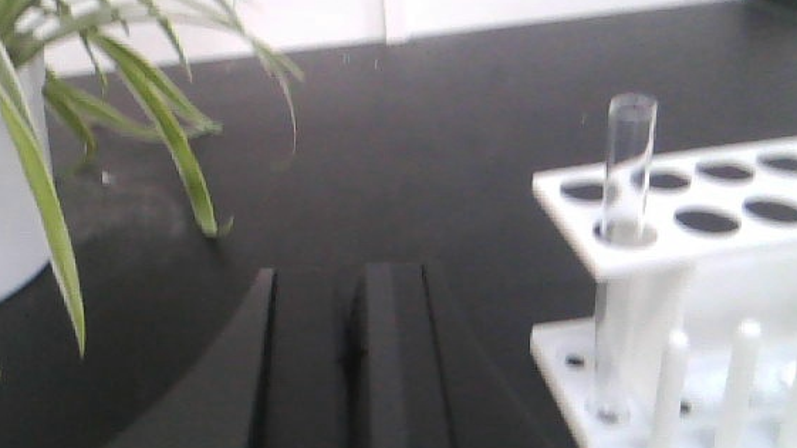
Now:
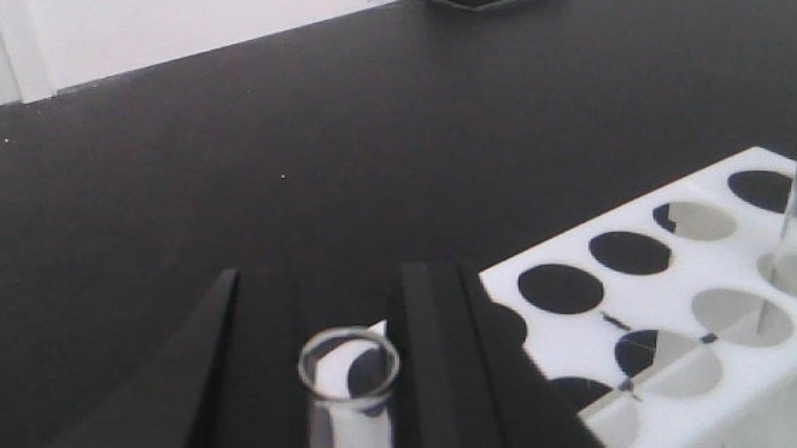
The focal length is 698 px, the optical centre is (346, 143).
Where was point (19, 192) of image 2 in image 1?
[386, 98]
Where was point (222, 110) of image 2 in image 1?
[538, 66]
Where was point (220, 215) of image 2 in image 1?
[531, 135]
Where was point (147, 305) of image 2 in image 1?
[475, 177]
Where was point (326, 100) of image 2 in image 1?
[630, 70]
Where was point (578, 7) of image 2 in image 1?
out of view
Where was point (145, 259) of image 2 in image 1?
[475, 151]
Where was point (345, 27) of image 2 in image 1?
[659, 15]
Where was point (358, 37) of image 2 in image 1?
[670, 25]
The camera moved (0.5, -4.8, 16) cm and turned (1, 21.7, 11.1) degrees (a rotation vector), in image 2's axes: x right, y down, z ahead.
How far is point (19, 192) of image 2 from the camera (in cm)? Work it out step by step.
Same point in image 1: (386, 98)
Lens distortion: small
Corrected for the turn = (386, 98) rotated by (-1, -21.7, -11.1) degrees = (106, 128)
Disparity in x = 106 − 19 = 87 px
Pixels from centre = 106 − 346 = -240 px
Depth = (focal length × move right − pixels from centre × move ahead) / disparity = (698 × 0.5 − (-240) × 16) / 87 = (349 − (-3840)) / 87 = 4189 / 87 = 48.1 cm
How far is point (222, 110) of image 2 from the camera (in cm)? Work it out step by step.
Same point in image 1: (538, 66)
Lens distortion: small
Corrected for the turn = (538, 66) rotated by (-1, -21.7, -11.1) degrees = (254, 71)
Disparity in y = 71 − 110 = -39 px
Pixels from centre = 71 − 143 = -72 px
Depth = (focal length × move down − pixels from centre × move ahead) / disparity = (698 × (-4.8) − (-72) × 16) / (-39) = (-3350.4 − (-1152)) / (-39) = -2198.4 / (-39) = 56.4 cm
